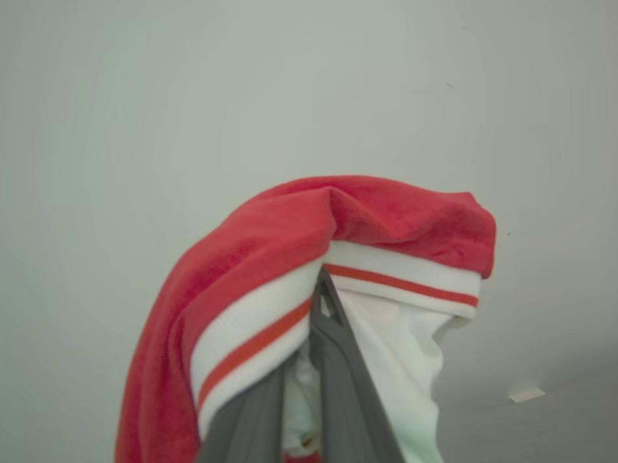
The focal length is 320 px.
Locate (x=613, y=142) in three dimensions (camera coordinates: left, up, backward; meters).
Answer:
(-0.587, 0.174, -0.595)

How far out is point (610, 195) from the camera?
1.991 ft

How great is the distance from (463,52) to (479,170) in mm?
201

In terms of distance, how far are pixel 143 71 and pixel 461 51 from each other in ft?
1.71

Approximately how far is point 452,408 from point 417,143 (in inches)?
21.12

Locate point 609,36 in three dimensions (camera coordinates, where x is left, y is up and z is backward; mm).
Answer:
(-555, 361, -571)

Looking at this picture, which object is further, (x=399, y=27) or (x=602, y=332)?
(x=602, y=332)

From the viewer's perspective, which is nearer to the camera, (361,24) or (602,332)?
(361,24)

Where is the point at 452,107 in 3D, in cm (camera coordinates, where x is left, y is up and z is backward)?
(-24.8, 21.5, -55.9)

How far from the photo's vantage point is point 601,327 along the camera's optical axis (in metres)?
0.64

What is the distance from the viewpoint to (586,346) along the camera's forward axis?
0.64 metres

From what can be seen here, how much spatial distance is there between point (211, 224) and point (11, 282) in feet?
1.16

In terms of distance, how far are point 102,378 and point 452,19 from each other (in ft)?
2.86

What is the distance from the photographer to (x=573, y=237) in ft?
2.00

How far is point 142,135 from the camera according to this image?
1.677 ft

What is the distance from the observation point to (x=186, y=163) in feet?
1.72

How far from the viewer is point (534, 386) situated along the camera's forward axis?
0.64m

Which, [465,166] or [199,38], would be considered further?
[465,166]

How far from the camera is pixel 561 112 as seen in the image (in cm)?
57.9

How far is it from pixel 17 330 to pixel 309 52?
0.68m

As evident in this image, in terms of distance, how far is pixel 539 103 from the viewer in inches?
22.58
